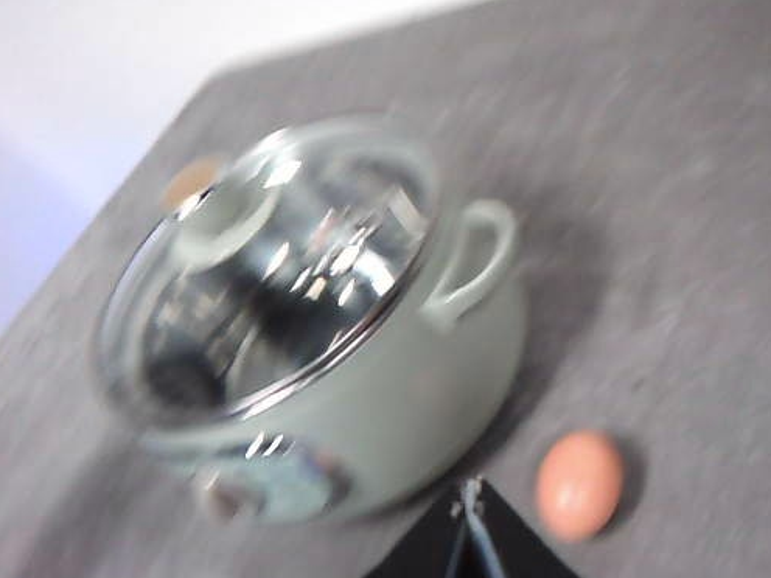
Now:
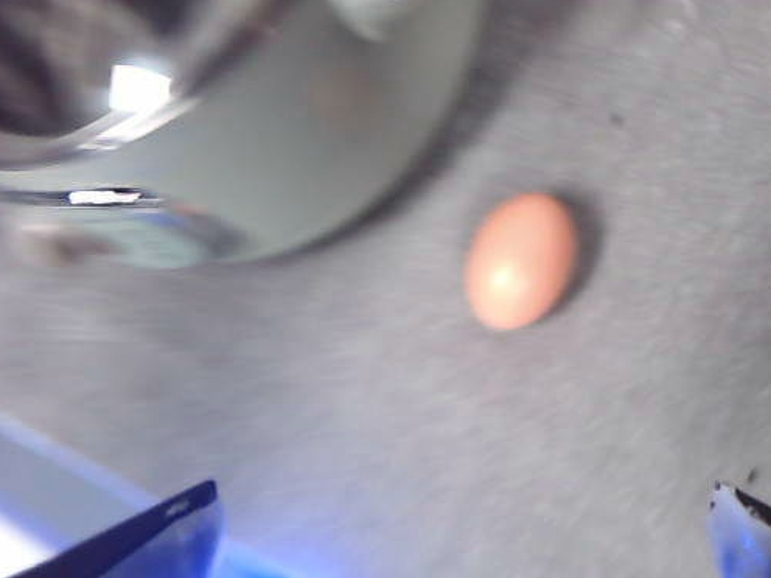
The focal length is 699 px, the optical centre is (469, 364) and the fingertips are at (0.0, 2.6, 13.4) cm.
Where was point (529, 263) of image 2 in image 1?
[586, 486]
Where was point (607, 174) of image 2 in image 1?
[636, 423]
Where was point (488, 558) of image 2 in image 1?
out of view
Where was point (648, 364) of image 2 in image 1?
[703, 560]
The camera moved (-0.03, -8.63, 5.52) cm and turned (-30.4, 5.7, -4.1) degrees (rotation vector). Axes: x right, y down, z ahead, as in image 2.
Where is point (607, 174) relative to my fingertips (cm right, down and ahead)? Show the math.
Same point in image 1: (636, 423)
Lens distortion: small
Without the rotation = (636, 423) rotated by (30.4, -5.7, 4.1) degrees = (584, 43)
Shift in y = 43 - 174 = -131 px
Pixels from centre = 43 - 364 = -321 px
Depth = (focal length * move down - pixels from centre * move ahead) / shift = (699 * (-8.63) - (-321) * 5.52) / (-131) = (-6032.37 - (-1771.92)) / (-131) = -4260.45 / (-131) = 32.5 cm
Right of the camera = (x - centre x) * depth / focal length = (607 - 469) * 32.5 / 699 = 6.4 cm
Down from the camera = (y - centre y) * depth / focal length = (174 - 364) * 32.5 / 699 = -8.8 cm
From the fingertips = (right, down, depth) - fingertips = (6.4, -8.8, 32.5) - (0.0, 2.6, 13.4) = (6.4, -11.4, 19.1) cm
Between the fingers? no
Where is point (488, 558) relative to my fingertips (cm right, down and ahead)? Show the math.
Same point in image 1: out of view, so can't triangulate
Estimated depth ~ 30.9 cm
Right of the camera = (x - centre x) * depth / focal length = (488 - 469) * 30.9 / 699 = 0.8 cm
Down from the camera = (y - centre y) * depth / focal length = (558 - 364) * 30.9 / 699 = 8.6 cm
From the fingertips = (right, down, depth) - fingertips = (0.8, 8.6, 30.9) - (0.0, 2.6, 13.4) = (0.8, 6.0, 17.5) cm
Between the fingers? no
